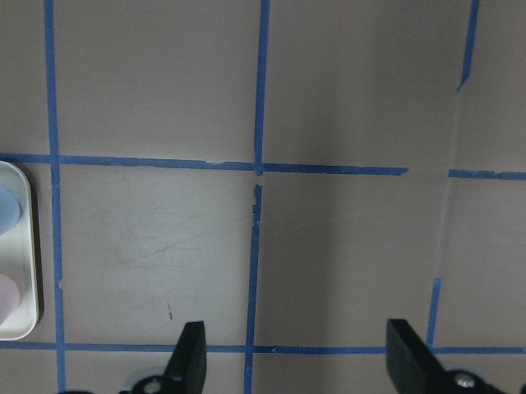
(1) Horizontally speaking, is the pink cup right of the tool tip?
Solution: nope
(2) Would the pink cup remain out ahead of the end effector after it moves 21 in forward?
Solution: nope
